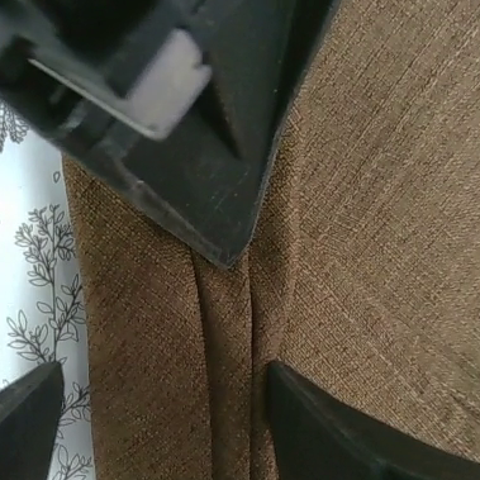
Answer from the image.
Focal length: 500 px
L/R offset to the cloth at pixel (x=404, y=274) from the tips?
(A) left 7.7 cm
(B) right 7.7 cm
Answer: (B)
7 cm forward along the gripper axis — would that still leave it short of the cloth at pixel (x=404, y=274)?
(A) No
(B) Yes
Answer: (A)
